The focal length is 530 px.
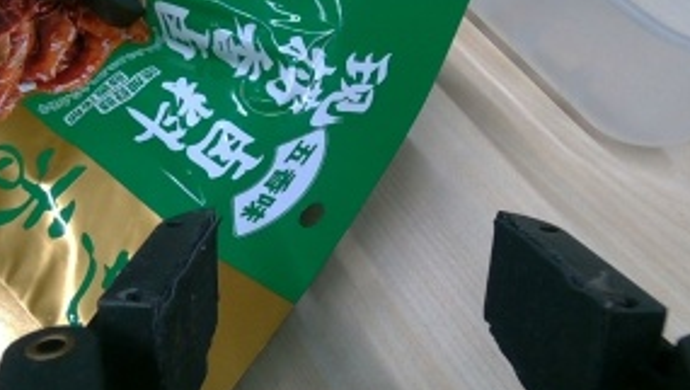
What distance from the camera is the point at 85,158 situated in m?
0.172

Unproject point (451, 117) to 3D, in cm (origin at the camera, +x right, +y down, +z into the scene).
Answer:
(3.7, -2.7, 18.7)

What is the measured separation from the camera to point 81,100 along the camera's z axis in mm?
182

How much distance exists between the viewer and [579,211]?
0.168 meters

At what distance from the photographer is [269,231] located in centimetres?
15.7

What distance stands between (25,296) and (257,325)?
0.235ft

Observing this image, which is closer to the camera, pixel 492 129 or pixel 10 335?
pixel 10 335

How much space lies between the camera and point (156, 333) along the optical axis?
0.218 ft

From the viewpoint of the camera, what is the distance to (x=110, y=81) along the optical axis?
0.186 m

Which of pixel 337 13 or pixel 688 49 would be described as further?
pixel 337 13

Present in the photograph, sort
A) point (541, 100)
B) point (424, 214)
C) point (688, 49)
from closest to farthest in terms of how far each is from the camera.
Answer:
point (688, 49) → point (424, 214) → point (541, 100)

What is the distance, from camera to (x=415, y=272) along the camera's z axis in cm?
15.7

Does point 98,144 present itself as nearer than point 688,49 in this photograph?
No

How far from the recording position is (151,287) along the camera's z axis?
0.071m

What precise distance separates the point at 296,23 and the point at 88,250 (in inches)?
3.92

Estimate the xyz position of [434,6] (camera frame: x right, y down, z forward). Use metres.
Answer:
(0.027, -0.058, 0.166)

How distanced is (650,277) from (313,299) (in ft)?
0.319

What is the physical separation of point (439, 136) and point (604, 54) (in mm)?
53

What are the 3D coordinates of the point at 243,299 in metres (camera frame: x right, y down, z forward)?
(-0.030, 0.030, 0.150)

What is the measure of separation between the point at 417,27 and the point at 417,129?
0.034m

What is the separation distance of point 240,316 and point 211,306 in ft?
0.196

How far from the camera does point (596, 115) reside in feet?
0.575

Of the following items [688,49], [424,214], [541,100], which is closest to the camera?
[688,49]
